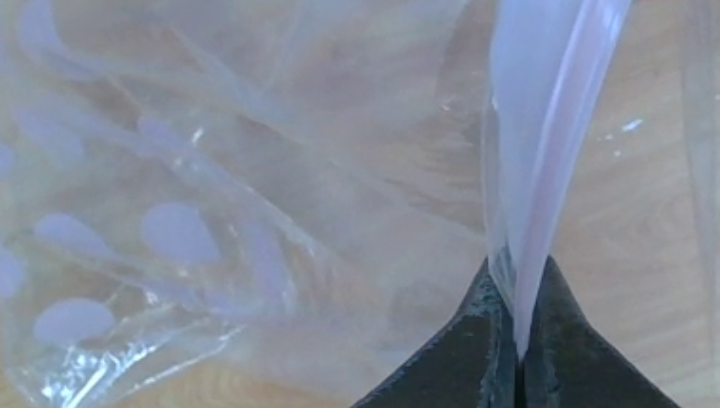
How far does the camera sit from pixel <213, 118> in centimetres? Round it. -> Roughly 34 centimetres.
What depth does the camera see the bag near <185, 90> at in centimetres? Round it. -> Roughly 34 centimetres.
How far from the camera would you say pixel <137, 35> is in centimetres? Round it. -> Roughly 35 centimetres.
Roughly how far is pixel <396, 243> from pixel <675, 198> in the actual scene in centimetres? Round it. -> Roughly 12 centimetres.
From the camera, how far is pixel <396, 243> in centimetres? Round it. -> Roughly 34 centimetres.
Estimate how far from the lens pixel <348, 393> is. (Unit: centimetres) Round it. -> Roughly 35 centimetres.
